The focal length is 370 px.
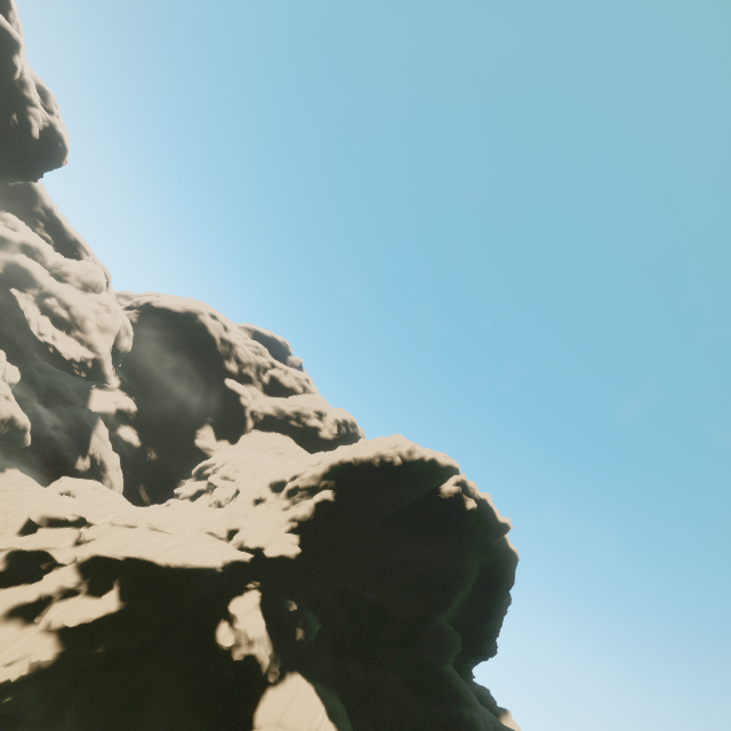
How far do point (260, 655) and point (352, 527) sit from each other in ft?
43.2

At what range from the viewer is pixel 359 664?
3331 cm

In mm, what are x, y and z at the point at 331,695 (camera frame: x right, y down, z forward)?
(-2622, 25638, 28438)

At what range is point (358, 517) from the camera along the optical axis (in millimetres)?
37344

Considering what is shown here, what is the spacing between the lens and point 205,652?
25875 millimetres

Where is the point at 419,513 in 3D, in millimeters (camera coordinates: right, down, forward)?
(5483, 14948, 36938)

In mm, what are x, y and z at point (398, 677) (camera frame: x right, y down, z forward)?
(3070, 29460, 34469)

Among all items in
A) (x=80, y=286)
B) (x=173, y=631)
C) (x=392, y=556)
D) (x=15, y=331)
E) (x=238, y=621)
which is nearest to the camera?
(x=173, y=631)

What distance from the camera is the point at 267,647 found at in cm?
2711

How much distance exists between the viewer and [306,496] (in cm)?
3797

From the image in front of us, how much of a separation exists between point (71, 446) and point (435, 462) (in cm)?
6100

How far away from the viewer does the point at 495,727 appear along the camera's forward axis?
4072 cm

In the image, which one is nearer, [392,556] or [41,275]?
[392,556]

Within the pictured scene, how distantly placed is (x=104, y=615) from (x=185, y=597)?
502 cm

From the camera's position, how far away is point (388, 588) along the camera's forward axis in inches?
1487

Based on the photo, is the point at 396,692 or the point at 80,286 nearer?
the point at 396,692

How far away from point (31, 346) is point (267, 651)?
232ft

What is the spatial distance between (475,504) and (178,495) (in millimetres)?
43664

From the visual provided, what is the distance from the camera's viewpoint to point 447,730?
109 feet

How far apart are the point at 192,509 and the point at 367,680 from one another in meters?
26.4

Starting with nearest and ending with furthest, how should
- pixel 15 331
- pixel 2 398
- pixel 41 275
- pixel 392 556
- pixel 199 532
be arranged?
pixel 199 532
pixel 392 556
pixel 2 398
pixel 15 331
pixel 41 275

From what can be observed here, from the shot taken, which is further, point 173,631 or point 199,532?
point 199,532

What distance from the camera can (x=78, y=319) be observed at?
69.9 meters
